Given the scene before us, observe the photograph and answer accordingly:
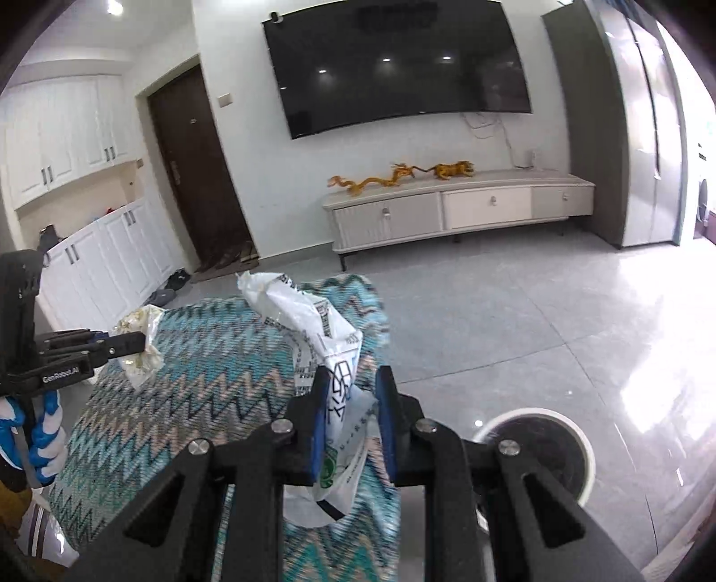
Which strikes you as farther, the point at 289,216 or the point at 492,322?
the point at 289,216

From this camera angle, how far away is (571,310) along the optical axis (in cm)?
89.2

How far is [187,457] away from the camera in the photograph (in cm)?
6.3

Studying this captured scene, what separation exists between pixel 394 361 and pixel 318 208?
1.149 meters

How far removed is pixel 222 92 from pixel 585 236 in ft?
8.538

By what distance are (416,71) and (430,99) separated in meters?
0.196

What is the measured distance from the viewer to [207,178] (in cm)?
210.4

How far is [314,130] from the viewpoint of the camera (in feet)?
4.432

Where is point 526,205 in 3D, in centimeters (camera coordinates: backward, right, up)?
(-134.1, 103.1, 57.8)

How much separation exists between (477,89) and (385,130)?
0.662 m

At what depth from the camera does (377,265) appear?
157.9 centimetres

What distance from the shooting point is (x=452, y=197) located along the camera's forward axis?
136.0 centimetres

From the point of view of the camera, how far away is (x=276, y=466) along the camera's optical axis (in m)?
0.068

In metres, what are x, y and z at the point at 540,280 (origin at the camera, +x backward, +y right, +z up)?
(-1.115, 0.908, 0.106)

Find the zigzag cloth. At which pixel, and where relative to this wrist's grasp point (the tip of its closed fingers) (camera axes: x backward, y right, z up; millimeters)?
(179, 403), offset (-191, -254, -111)

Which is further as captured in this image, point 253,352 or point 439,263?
point 439,263

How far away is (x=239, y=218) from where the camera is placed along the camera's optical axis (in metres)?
2.316

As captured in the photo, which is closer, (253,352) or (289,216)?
(253,352)
